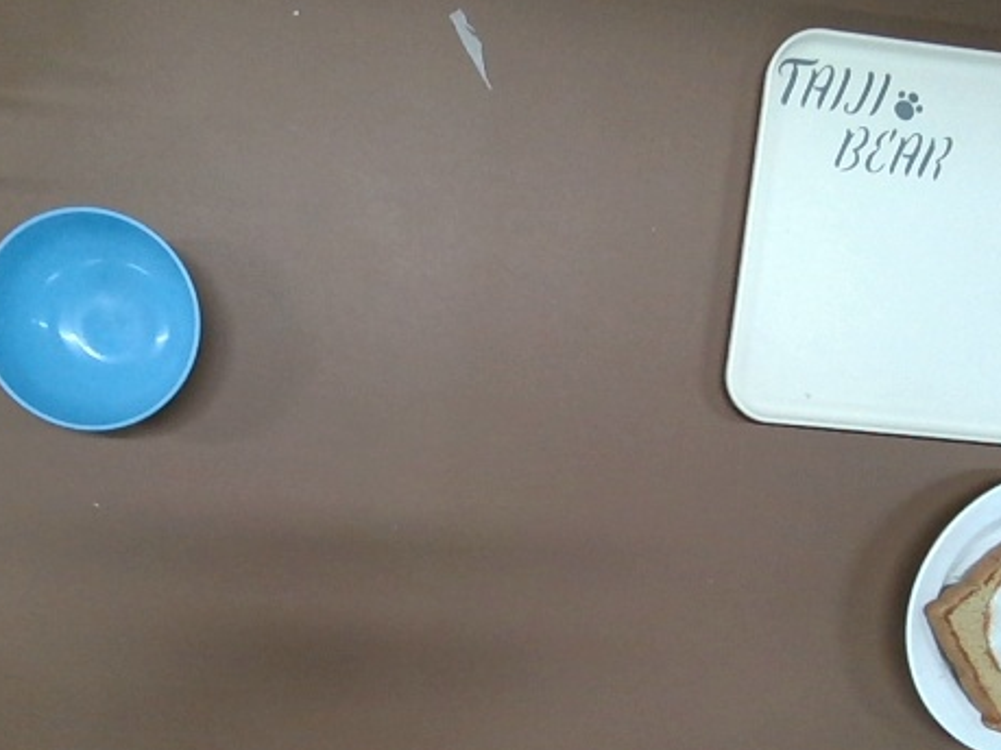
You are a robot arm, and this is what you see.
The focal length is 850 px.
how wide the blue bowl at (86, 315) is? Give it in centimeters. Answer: 13.5 cm.
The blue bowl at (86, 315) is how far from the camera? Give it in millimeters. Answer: 552 mm.
